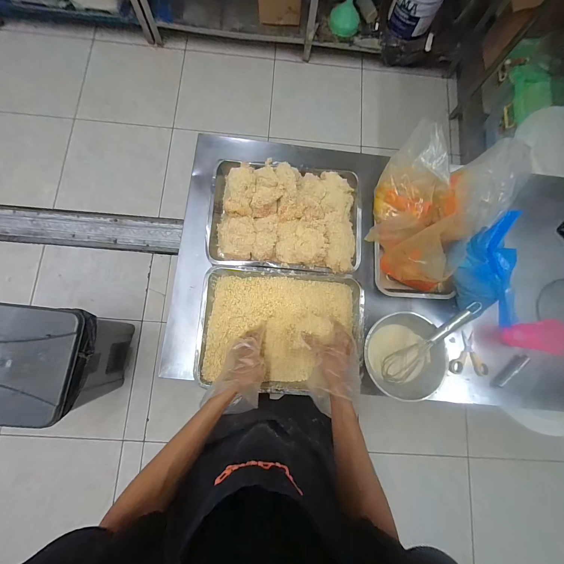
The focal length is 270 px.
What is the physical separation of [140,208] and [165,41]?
4.433 feet

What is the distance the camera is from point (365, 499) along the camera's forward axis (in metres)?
0.385

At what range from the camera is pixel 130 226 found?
163.6 centimetres

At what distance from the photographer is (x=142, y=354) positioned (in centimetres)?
151.1

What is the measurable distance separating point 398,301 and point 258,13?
2.227 metres

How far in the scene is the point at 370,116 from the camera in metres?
1.916

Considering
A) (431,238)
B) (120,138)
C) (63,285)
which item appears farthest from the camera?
(120,138)

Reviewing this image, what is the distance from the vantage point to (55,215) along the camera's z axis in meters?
1.654

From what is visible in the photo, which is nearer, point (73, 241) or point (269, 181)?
point (269, 181)

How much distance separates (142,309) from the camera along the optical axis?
152.9 cm

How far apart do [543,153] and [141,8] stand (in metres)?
2.467

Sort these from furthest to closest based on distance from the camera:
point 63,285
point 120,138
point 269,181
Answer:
point 120,138 > point 63,285 > point 269,181

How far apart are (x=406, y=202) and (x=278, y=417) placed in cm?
57.9

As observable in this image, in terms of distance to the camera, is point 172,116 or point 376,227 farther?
point 172,116

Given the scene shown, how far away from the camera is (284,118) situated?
1.882 meters

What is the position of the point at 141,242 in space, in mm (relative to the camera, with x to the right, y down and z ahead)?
(-836, -233, 1610)

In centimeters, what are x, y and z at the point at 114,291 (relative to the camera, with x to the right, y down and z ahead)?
(-95.5, 5.4, 153.9)

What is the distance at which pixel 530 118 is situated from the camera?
1291mm

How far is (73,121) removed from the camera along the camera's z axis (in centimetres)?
177.2

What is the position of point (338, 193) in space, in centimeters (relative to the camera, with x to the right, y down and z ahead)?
(14.5, -22.8, 69.2)

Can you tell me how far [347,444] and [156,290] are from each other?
1433 mm

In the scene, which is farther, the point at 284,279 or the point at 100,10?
the point at 100,10

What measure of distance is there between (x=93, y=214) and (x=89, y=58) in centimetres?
125.5
